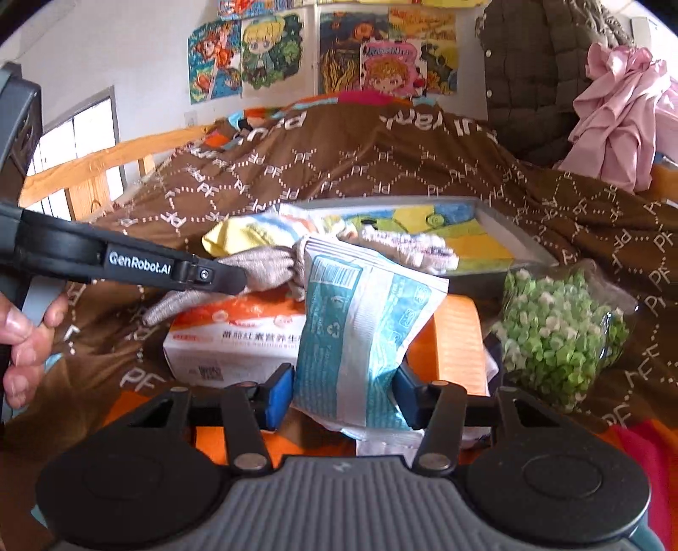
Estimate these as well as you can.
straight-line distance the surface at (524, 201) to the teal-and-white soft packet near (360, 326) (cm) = 53
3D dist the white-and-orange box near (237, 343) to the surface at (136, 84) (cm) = 157
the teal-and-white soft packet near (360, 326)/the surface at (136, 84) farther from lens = surface at (136, 84)
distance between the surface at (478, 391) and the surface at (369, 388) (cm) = 10
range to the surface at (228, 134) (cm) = 88
